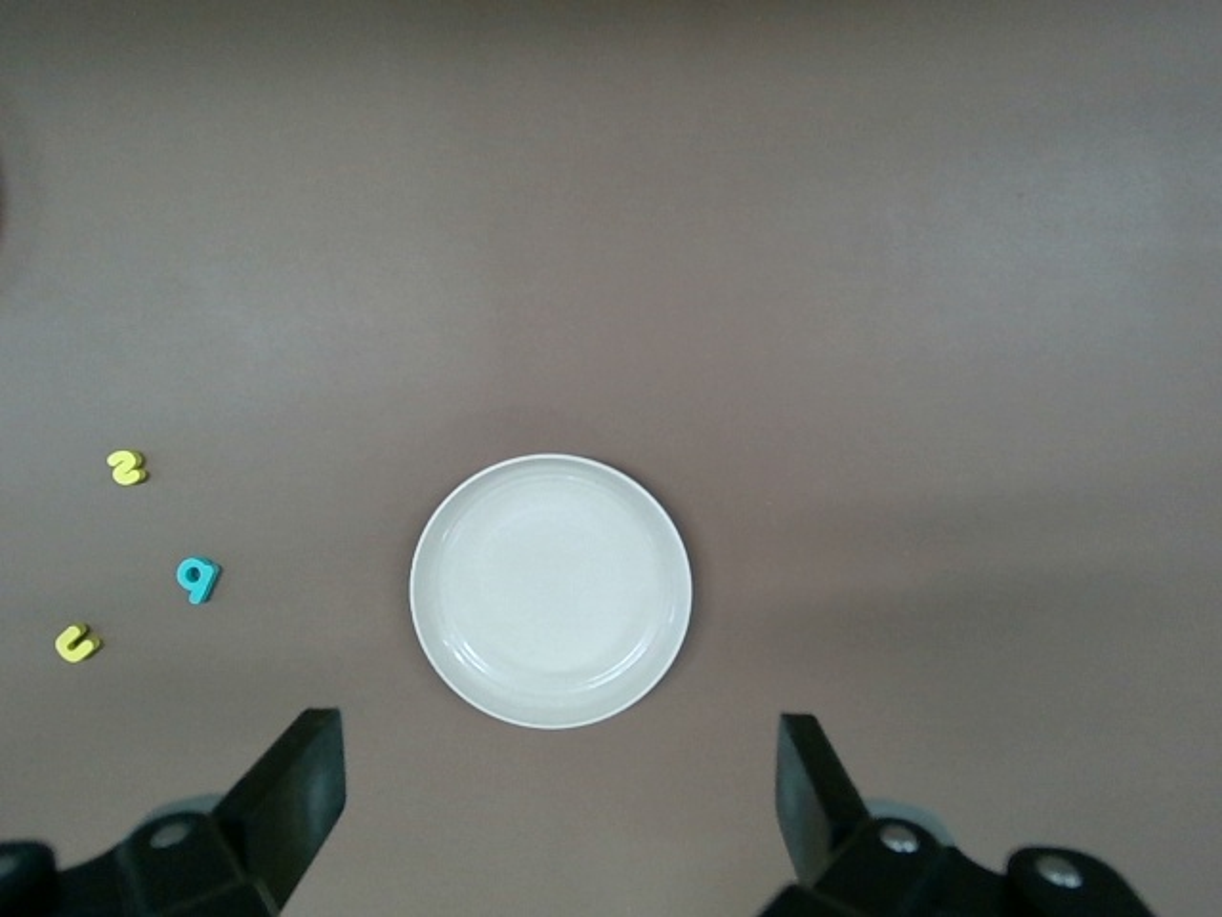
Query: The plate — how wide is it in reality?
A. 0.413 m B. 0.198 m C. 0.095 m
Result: B
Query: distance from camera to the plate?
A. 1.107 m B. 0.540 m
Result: B
